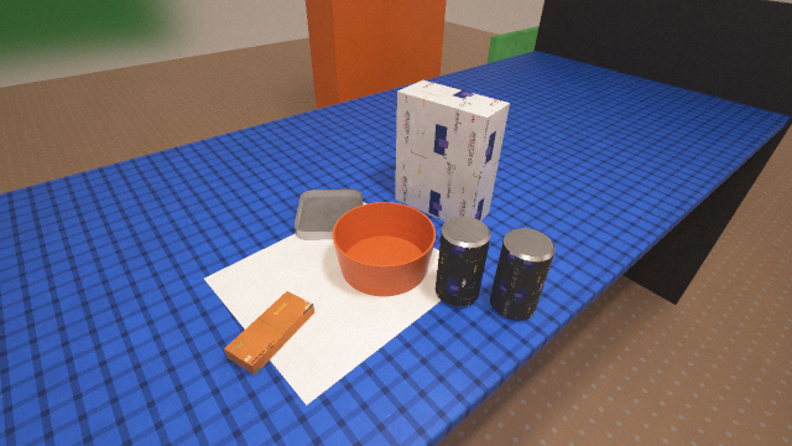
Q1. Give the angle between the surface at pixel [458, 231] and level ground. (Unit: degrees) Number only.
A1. 0

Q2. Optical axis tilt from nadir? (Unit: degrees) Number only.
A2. 53

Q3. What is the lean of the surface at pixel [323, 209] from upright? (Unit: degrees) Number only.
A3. 90

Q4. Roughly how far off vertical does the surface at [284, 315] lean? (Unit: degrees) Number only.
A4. 90

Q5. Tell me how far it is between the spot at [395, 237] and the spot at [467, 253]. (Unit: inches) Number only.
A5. 8

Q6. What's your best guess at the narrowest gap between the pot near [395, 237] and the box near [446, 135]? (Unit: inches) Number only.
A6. 3

